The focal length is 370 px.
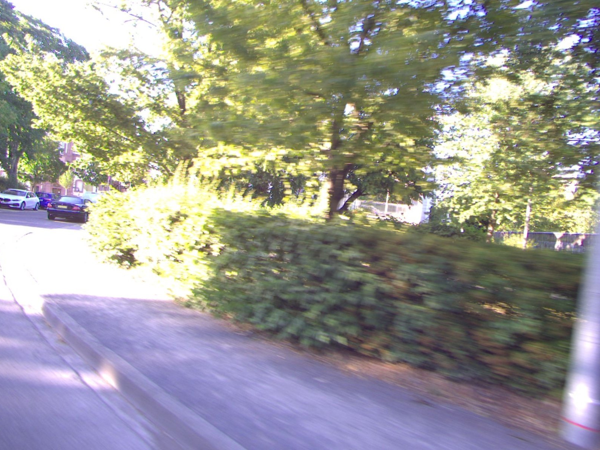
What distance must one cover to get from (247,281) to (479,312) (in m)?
2.80

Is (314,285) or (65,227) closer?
(314,285)

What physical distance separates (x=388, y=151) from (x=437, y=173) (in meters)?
0.95

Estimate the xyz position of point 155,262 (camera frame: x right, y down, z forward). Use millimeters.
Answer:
(-2513, 632, 6567)

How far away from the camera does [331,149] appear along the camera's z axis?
17.0 feet

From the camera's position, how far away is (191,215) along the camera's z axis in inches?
220

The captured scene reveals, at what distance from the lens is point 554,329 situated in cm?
294

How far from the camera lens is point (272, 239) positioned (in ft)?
14.4

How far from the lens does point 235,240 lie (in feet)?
15.6

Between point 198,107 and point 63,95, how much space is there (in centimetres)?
633

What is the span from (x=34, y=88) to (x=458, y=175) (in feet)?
54.0

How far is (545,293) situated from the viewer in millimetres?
3023

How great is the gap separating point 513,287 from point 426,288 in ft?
2.39

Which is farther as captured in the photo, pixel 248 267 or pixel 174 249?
pixel 174 249

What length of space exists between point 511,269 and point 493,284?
25 centimetres

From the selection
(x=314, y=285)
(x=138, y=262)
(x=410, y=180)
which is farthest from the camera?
(x=410, y=180)

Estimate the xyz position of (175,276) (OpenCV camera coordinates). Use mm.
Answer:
(-1778, 719, 5372)

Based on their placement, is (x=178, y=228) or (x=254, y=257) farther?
(x=178, y=228)

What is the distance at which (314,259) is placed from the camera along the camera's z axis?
401cm

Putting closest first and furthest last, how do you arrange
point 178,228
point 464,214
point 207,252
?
point 207,252 < point 178,228 < point 464,214

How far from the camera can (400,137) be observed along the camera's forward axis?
297cm

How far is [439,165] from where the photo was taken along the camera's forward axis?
20.9 ft

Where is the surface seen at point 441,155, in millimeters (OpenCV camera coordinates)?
(2296, -1071, 5910)
